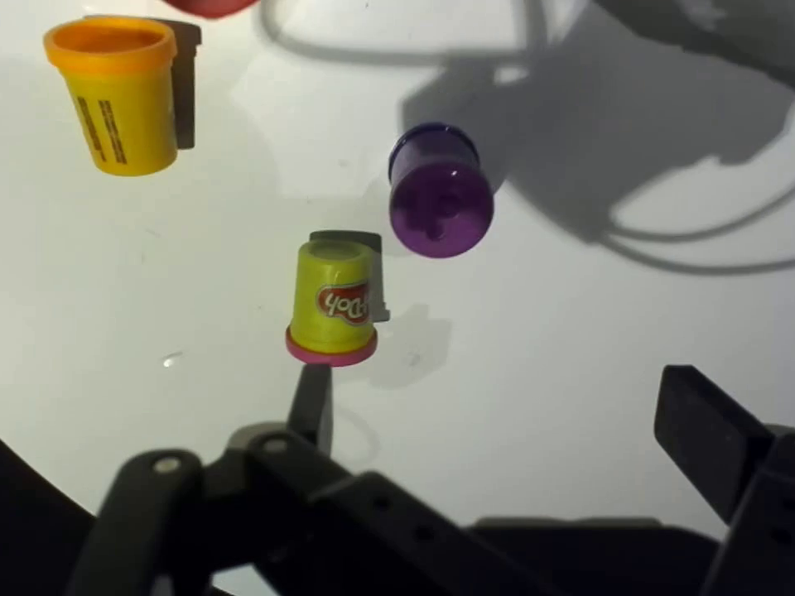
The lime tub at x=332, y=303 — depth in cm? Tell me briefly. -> Roughly 29.3 centimeters.
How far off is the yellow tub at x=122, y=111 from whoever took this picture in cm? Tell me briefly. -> About 24.8 centimeters from the camera.
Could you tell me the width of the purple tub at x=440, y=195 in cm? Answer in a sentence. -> I'd estimate 4.3 centimeters.
